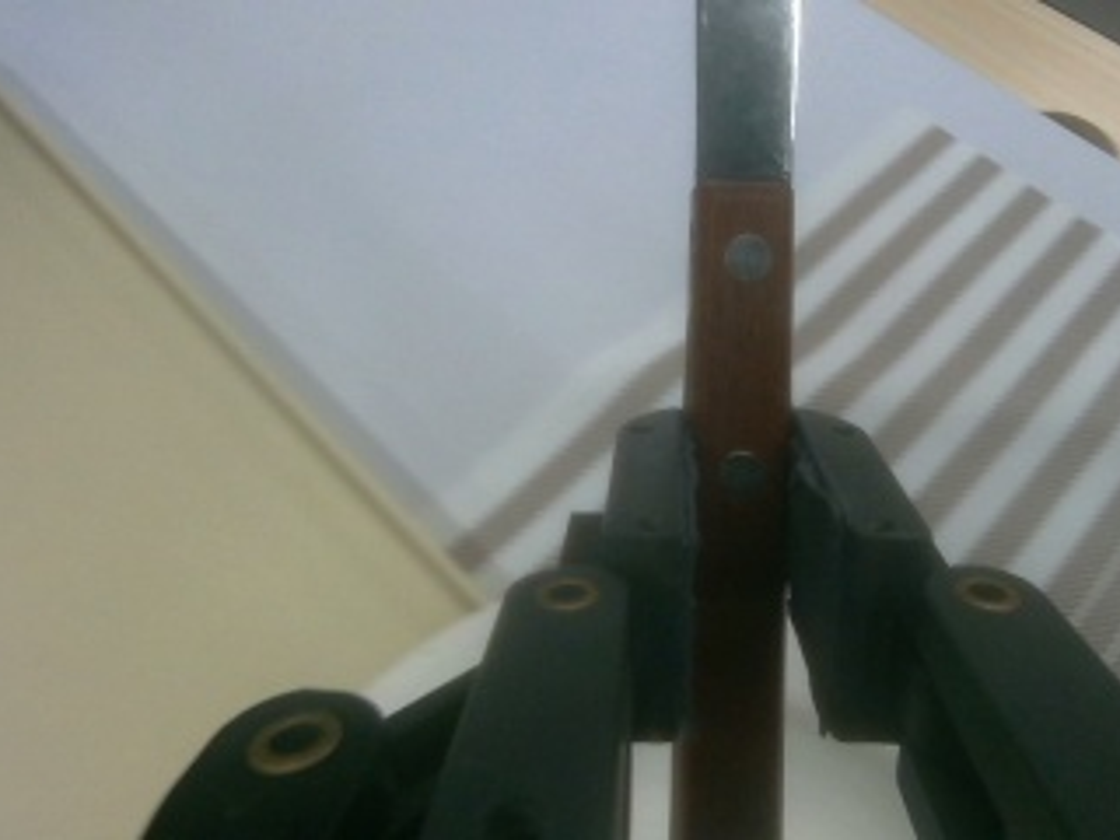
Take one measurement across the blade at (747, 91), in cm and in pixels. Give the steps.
Physical span ≈ 1.1 cm
Endpoints: (698, 91), (792, 91)
Span in the image = 792 − 698 = 94 px
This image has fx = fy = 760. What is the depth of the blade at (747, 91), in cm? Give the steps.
Distance from the camera = focal length × physical span / span in the image = 760 × 1.1 / 94 = 8.9 cm
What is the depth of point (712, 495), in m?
0.085
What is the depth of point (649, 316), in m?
0.270
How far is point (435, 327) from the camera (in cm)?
26.5
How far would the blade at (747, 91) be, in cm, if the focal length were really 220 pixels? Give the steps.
Distance from the camera = focal length × physical span / span in the image = 220 × 1.1 / 94 = 2.6 cm
